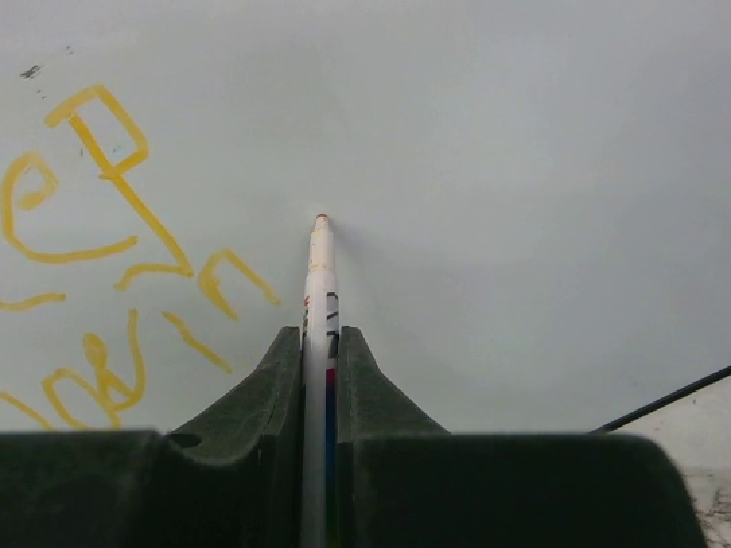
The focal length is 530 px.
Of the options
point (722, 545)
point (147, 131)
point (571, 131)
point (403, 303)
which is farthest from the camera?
point (722, 545)

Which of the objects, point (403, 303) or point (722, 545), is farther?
point (722, 545)

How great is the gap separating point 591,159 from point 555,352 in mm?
87

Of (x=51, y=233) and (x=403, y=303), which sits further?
(x=403, y=303)

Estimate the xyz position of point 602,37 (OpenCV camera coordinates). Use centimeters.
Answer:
(7.3, -7.3, 16.4)

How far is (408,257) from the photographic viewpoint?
19.2cm

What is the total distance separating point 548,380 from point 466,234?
9.1 cm

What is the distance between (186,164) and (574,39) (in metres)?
0.13

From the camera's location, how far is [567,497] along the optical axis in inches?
1.35

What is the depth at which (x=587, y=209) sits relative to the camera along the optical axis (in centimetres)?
19.5

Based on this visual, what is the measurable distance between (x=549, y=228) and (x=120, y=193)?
14.9 cm

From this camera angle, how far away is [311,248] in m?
0.17

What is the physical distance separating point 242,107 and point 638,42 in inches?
4.93

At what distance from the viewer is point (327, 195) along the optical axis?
0.17 m

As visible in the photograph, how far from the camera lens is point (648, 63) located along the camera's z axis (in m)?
0.17

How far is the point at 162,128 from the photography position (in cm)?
15.5

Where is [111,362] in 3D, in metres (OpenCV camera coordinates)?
(-0.095, 0.033, 0.193)

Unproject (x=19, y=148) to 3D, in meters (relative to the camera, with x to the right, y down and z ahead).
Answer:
(-0.102, -0.037, 0.150)

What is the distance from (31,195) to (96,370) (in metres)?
0.07

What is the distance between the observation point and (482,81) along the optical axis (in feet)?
0.54

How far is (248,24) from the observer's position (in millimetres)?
146

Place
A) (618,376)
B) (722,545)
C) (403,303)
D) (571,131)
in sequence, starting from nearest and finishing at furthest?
(571,131), (403,303), (618,376), (722,545)

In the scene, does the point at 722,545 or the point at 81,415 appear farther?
the point at 722,545
